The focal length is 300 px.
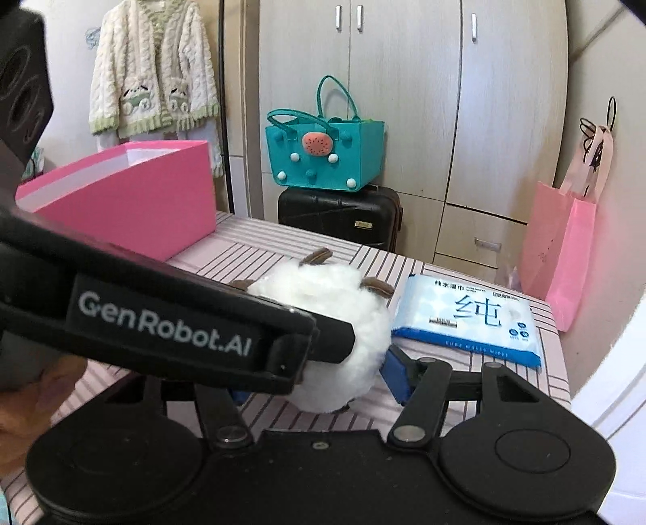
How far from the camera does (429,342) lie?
0.696ft

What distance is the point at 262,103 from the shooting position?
3.216ft

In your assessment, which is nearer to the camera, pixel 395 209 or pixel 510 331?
pixel 510 331

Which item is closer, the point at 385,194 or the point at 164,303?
the point at 164,303

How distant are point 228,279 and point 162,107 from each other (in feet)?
3.539

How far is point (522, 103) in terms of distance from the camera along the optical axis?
63.1cm

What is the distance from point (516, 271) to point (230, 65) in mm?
1373

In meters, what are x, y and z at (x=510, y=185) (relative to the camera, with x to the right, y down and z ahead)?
(0.608, -0.299, 0.784)

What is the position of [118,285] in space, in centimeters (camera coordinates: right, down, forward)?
(-3.4, 0.1, 4.3)

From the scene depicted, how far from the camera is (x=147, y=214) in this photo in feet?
0.828

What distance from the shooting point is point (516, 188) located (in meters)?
0.780

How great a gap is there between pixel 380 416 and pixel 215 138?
4.585 ft

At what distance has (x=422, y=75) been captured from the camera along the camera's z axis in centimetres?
72.4

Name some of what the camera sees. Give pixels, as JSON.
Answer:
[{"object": "table", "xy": [464, 363]}]

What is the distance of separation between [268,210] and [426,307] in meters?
1.091

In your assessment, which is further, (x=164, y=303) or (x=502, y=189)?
(x=502, y=189)

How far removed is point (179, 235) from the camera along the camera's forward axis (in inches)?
11.89

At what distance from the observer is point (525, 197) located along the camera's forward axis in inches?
30.60
